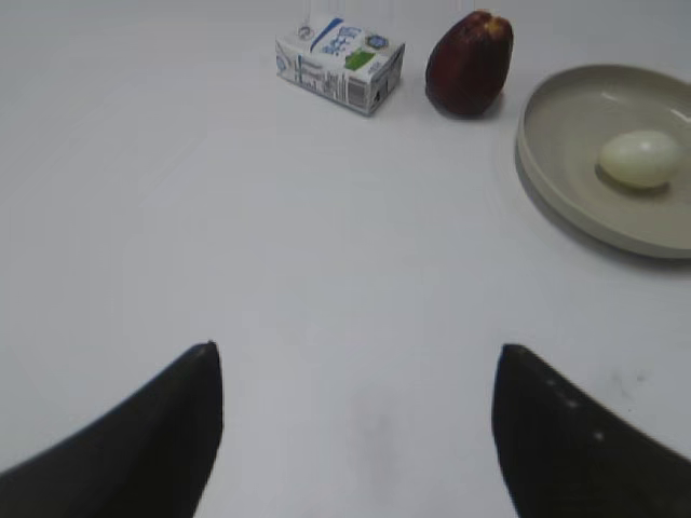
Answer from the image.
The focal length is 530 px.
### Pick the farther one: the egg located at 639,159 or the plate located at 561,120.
The plate

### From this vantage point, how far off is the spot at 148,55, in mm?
About 531 mm

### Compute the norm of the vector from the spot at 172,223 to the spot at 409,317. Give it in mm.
About 199 mm

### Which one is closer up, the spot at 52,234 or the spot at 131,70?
The spot at 52,234

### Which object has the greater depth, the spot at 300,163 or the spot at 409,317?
The spot at 300,163

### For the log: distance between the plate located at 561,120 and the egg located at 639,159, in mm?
About 91 mm

